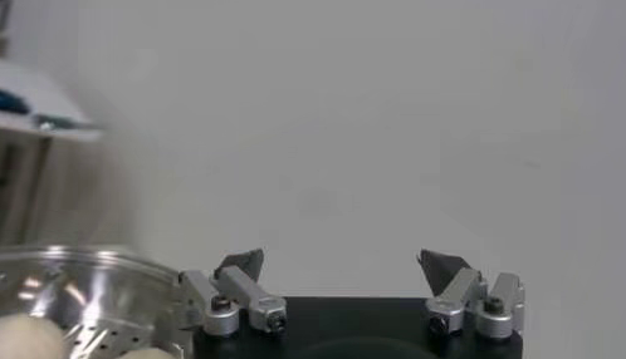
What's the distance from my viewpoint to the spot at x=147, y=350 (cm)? 36.5 cm
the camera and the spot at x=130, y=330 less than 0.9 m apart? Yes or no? Yes
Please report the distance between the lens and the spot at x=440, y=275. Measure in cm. 19.6 cm
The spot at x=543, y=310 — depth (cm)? 37.2 cm
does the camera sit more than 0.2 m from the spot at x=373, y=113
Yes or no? Yes
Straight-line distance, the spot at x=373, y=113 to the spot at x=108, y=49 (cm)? 80.6 cm
